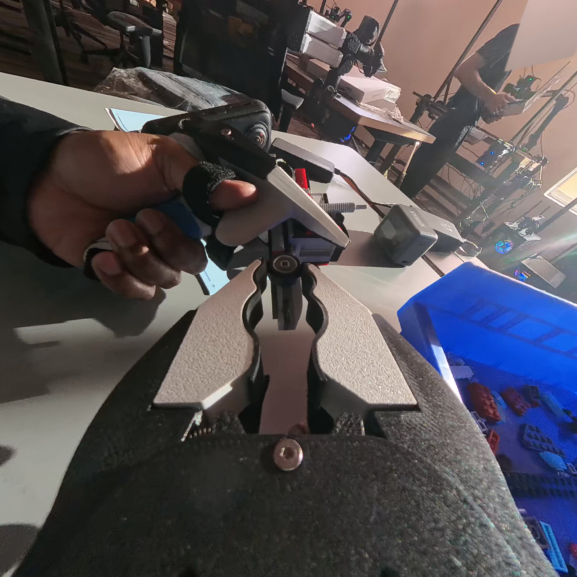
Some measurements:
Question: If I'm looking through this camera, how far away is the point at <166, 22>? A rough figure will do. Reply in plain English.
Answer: The point at <166, 22> has a depth from the camera of 316 centimetres.

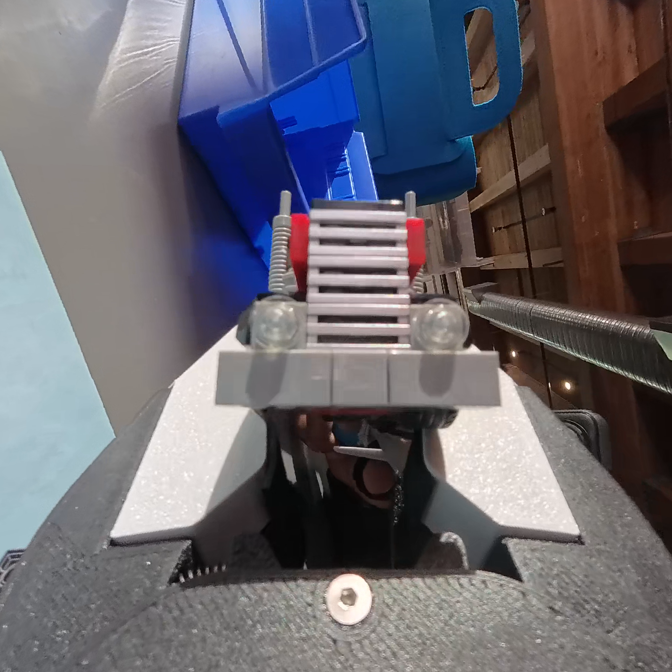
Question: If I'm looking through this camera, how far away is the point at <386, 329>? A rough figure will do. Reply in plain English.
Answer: The point at <386, 329> has a depth from the camera of 7 centimetres.

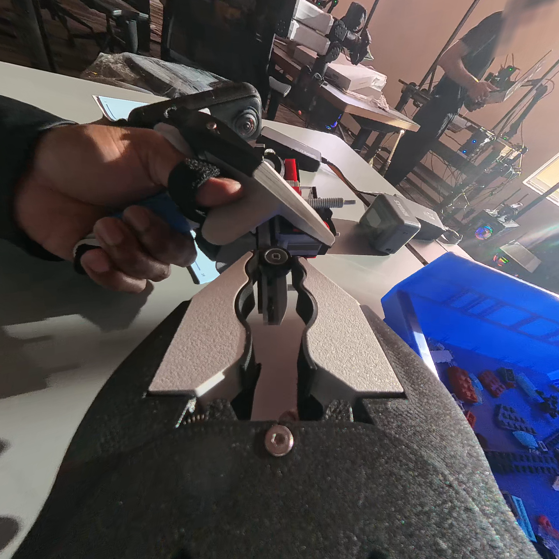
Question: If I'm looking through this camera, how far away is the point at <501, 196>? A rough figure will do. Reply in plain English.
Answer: The point at <501, 196> has a depth from the camera of 263 centimetres.

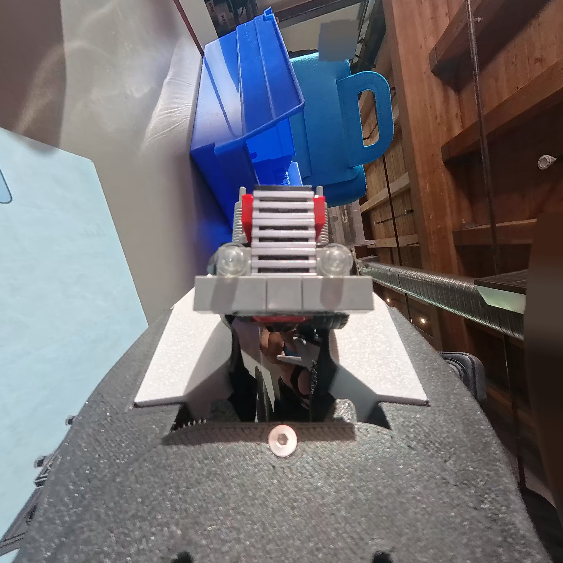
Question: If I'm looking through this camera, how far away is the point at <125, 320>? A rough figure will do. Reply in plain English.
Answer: The point at <125, 320> has a depth from the camera of 10 centimetres.

